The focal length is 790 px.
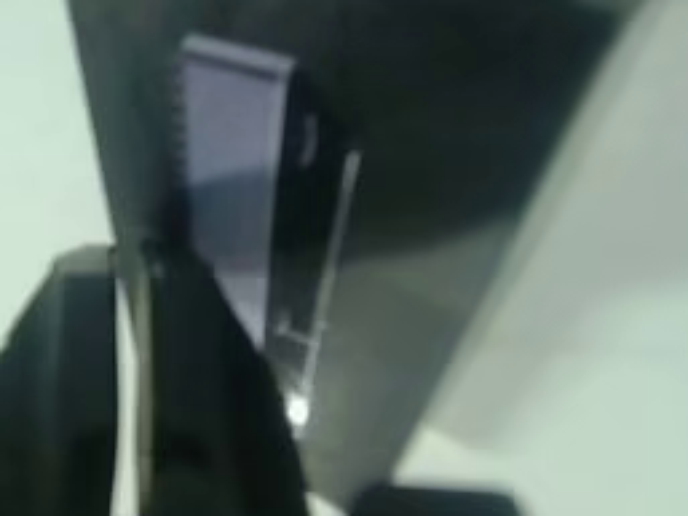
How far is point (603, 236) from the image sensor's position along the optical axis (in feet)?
0.366

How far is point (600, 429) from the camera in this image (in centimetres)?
13.9

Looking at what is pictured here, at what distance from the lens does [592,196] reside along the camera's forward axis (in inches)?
4.24

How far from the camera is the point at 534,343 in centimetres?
13.2

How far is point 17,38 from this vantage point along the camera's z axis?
0.142 m

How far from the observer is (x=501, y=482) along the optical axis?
0.548 feet

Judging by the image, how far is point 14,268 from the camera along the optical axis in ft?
0.749

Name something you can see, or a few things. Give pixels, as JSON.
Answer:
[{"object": "lid", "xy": [373, 81]}]
